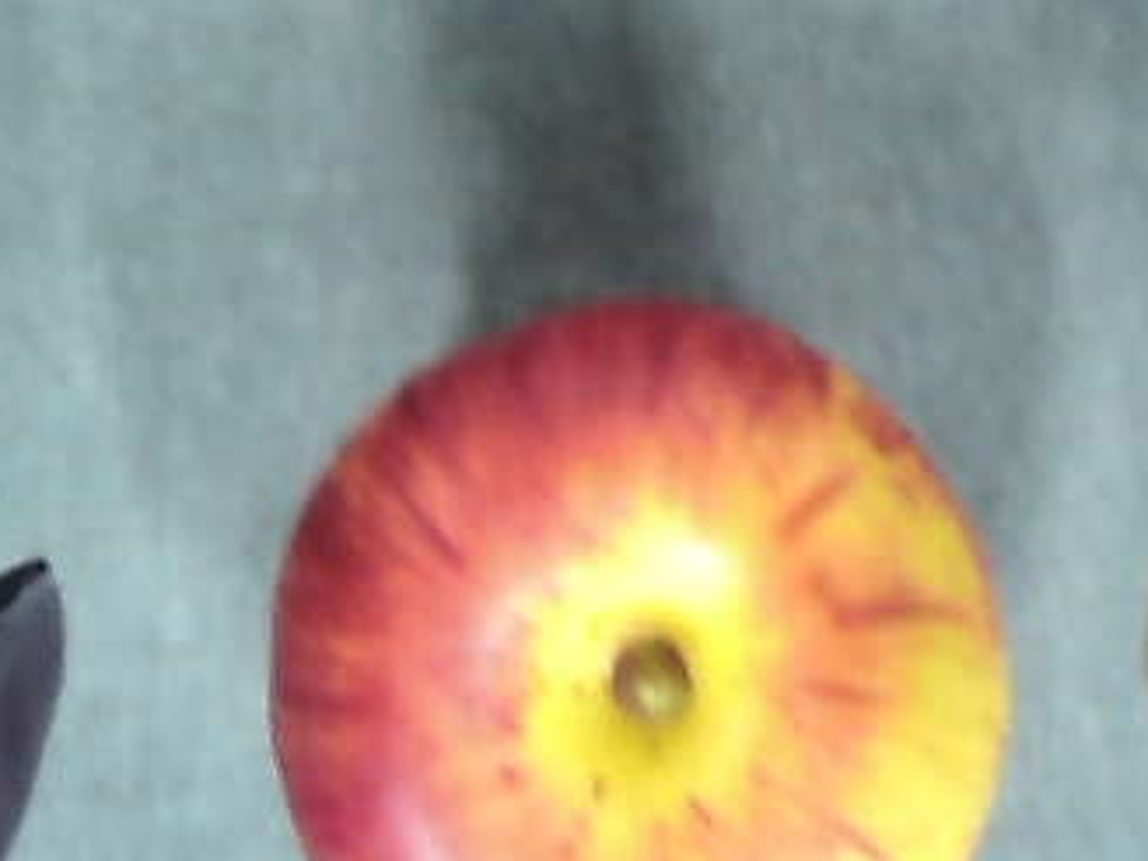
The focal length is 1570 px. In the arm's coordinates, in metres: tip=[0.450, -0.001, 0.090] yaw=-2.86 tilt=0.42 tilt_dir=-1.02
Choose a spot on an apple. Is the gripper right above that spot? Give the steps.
Apple: pixel (638, 673)
Where the gripper would land: (638, 586)
Gap right in the image ~ 0.000 m
Gap up in the image ~ -0.008 m
Image right, in the arm's axes = (cos(yaw), sin(yaw)) = (cos(-2.86), sin(-2.86)) = (-0.961, -0.278)
Image up, in the arm's axes = (-sin(yaw), cos(yaw)) = (0.278, -0.961)
Move = gap right * image right + gap up * image up = 0.000 * (-0.961, -0.278) + (-0.008) * (0.278, -0.961) = (-0.002, 0.008) m
New position = tip + move = (0.450, -0.001) + (-0.002, 0.008) = (0.448, 0.007) m
Distance to move = sqrt((-0.002)**2 + 0.008**2) = 0.008 m
Lined up (within 0.02 m)? 0.008 < 0.02, so yes
